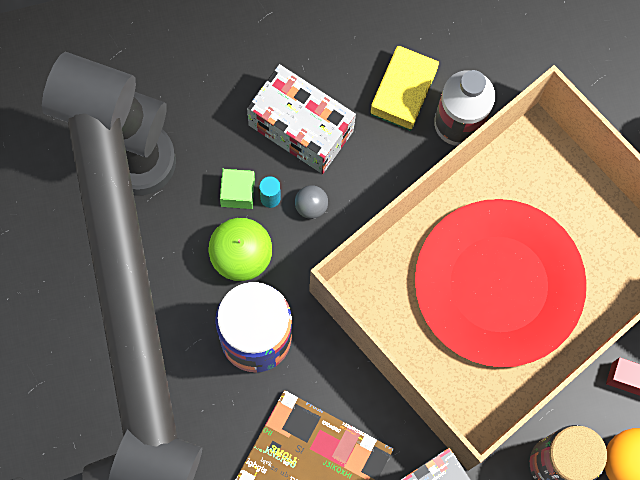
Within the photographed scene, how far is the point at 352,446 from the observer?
1716 millimetres

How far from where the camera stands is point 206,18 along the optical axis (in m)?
1.862

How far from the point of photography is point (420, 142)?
182.6cm

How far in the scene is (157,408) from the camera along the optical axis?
4.606 ft

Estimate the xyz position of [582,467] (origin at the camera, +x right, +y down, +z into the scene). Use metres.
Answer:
(0.299, 0.260, 1.590)

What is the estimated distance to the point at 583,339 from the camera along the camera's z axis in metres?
1.764

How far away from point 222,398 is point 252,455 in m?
0.083

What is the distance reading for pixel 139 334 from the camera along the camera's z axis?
1.406 m

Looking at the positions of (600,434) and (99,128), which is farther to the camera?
(600,434)

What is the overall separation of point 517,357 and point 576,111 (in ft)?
1.044

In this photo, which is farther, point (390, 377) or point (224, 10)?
point (224, 10)

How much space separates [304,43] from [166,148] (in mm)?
240

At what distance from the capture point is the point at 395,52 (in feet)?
5.956

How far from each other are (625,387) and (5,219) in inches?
32.03

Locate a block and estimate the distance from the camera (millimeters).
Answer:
(237, 188), 1764 millimeters

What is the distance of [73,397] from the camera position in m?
1.737

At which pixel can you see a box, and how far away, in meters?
(301, 118), 1.756 meters

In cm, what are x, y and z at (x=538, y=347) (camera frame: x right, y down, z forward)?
(27.4, 13.5, 174.6)

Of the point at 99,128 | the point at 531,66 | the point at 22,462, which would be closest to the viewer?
the point at 99,128
